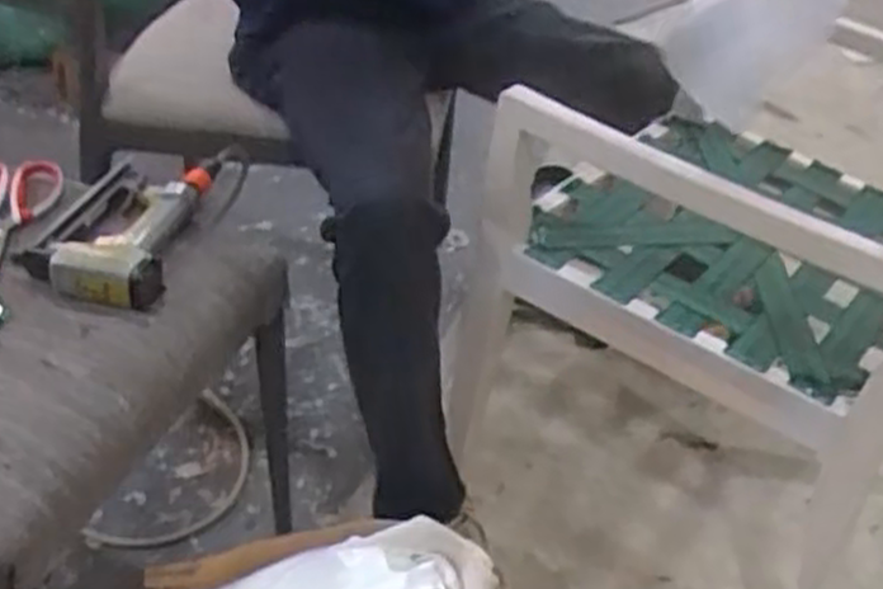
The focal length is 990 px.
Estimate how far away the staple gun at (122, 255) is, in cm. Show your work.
Endpoints: (52, 288), (221, 163)
True size ≈ 20.8 cm
Size in the image = sqrt((221 - 52)^2 + (288 - 163)^2) = 210 px
Depth = focal length * true size / size in the image = 990 * 20.8 / 210 = 98.1 cm
